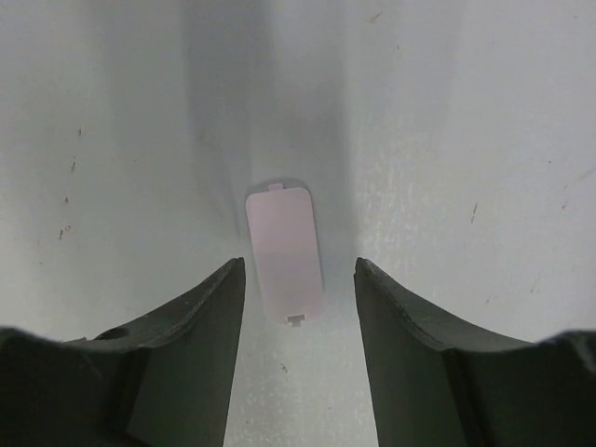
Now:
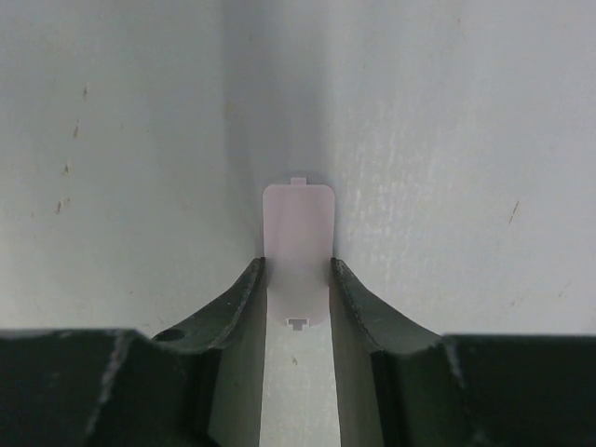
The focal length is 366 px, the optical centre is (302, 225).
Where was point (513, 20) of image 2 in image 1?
[445, 42]
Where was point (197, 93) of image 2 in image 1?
[175, 126]
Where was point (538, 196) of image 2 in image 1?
[495, 196]
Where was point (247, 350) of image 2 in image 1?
on the gripper
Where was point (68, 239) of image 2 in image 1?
[70, 263]
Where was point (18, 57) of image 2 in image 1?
[24, 108]
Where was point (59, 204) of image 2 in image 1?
[61, 231]
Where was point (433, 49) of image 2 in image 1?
[377, 72]
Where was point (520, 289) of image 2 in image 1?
[492, 286]
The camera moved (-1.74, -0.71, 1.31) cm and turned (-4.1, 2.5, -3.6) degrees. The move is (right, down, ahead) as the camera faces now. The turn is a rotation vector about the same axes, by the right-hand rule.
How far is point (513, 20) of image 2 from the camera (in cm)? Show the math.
In image 1: (445, 42)
Lens distortion: small
Without the rotation = (445, 42) rotated by (4.1, -2.5, 3.6) degrees = (444, 21)
Disparity in x = 444 - 513 = -69 px
Pixels from centre = 444 - 302 = 142 px
Depth = (focal length * move right - pixels from centre * move ahead) / disparity = (366 * (-1.74) - 142 * 1.31) / (-69) = (-636.84 - 186.02) / (-69) = -822.86 / (-69) = 11.9 cm
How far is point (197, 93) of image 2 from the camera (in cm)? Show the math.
In image 1: (175, 126)
Lens distortion: small
Without the rotation = (175, 126) rotated by (4.1, -2.5, 3.6) degrees = (161, 87)
Disparity in x = 161 - 197 = -36 px
Pixels from centre = 161 - 302 = -141 px
Depth = (focal length * move right - pixels from centre * move ahead) / disparity = (366 * (-1.74) - (-141) * 1.31) / (-36) = (-636.84 - (-184.71)) / (-36) = -452.13 / (-36) = 12.6 cm
